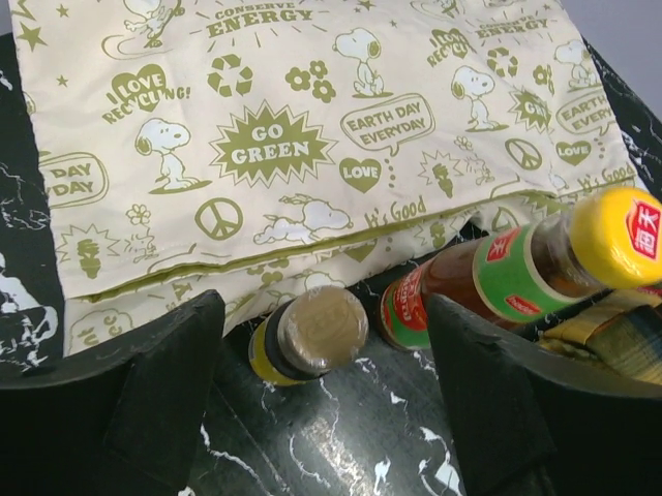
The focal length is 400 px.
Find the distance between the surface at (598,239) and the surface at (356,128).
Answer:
191 millimeters
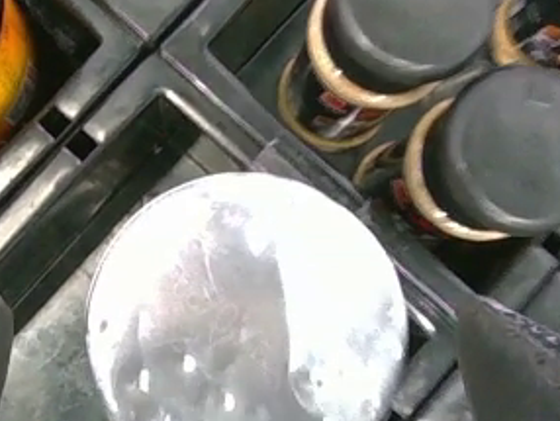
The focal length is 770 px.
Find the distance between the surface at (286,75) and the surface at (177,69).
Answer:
64 millimeters
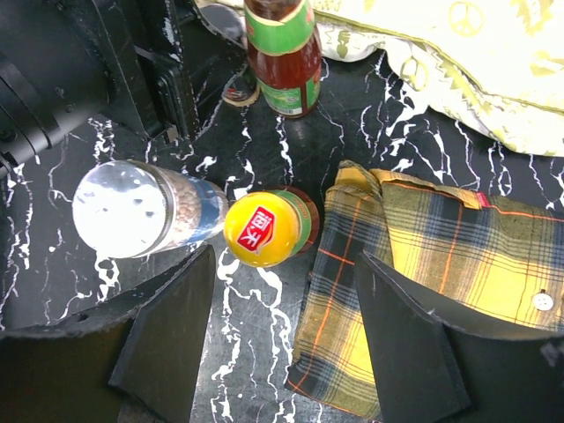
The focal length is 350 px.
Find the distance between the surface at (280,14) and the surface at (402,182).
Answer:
171 millimeters
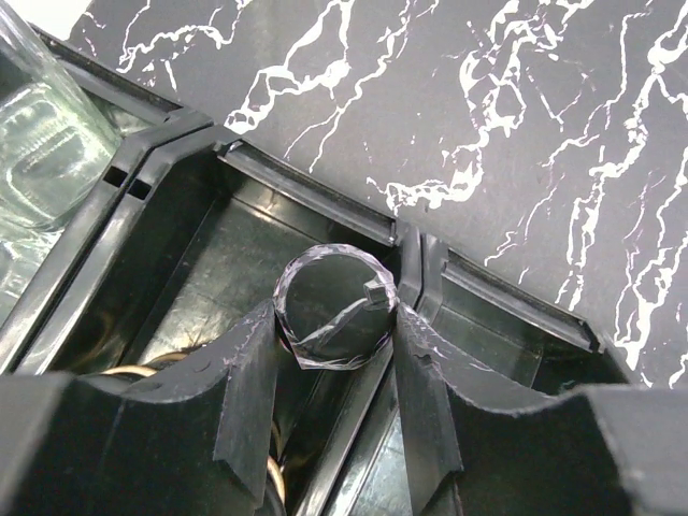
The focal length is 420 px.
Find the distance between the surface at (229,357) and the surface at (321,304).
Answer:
45 millimeters
